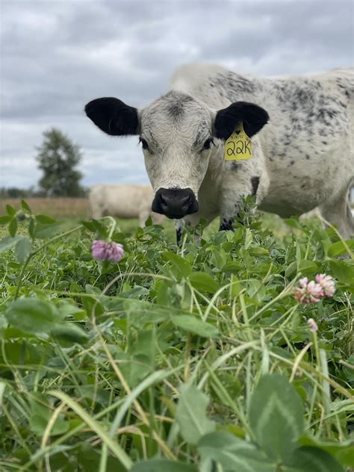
- the yellow ear tag actual length: 0.10 m
- the yellow ear tag aperture needed: 0.06 m
- measured depth of the yellow ear tag: 1.92 m
